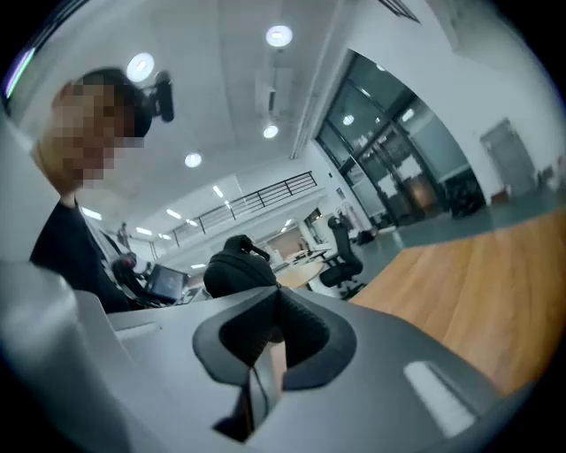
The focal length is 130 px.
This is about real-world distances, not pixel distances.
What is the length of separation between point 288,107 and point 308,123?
852mm

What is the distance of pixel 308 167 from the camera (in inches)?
216.49

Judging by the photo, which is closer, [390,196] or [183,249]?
[390,196]

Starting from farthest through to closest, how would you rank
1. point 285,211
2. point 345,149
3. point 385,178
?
1. point 285,211
2. point 345,149
3. point 385,178

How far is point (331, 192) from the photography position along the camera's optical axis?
4853mm

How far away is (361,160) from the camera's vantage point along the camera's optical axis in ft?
11.078

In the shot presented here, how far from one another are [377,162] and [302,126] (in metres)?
2.666

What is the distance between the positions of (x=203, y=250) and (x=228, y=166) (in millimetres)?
3511

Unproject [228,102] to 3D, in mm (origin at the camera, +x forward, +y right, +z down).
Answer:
(2982, -1530, -3502)

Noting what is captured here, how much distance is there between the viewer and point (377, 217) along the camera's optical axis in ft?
12.285

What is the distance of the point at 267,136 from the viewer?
4.035 meters

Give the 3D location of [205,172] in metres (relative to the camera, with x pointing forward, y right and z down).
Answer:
(4.856, -3.065, -1.996)

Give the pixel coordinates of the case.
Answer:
(234, 264)

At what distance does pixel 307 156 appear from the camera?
517.0 centimetres

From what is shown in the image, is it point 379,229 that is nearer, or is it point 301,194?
point 379,229

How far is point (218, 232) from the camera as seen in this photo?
4412mm

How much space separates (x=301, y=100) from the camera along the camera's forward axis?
3400 mm

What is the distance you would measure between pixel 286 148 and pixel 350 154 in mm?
3035
